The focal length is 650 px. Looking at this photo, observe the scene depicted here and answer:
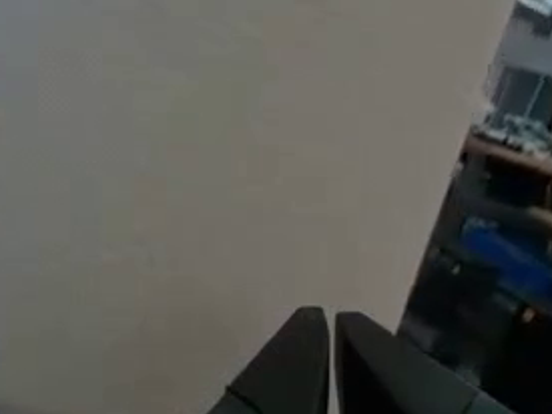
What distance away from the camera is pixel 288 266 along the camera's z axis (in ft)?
0.432

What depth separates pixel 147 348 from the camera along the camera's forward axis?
0.127 m

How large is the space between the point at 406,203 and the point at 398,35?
1.44 inches

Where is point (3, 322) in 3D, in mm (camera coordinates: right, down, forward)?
(-52, 22, 122)

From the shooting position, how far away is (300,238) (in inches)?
5.16

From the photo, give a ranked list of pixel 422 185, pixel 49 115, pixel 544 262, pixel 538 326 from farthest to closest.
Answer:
pixel 544 262, pixel 538 326, pixel 422 185, pixel 49 115

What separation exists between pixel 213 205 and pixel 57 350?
4.1 cm

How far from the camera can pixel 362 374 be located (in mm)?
88

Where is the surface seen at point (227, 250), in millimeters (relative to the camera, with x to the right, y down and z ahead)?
(-9, 8, 126)

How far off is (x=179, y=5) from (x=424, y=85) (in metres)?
0.053

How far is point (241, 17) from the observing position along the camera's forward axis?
11.7 cm

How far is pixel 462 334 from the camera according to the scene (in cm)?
288.9

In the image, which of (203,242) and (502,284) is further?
(502,284)

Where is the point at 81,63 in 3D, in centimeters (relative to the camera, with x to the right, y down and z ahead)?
(-3.4, -2.5, 11.4)

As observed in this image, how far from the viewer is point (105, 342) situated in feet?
0.411

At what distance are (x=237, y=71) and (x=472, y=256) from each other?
3.010m

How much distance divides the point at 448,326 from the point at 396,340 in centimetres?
297.2

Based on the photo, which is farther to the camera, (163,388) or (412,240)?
(412,240)

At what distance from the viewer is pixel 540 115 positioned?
4.406 metres

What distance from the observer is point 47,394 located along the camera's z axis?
0.411 ft

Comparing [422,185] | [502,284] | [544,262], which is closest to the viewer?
[422,185]

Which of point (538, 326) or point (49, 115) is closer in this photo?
point (49, 115)

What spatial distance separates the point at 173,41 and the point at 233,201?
31 millimetres
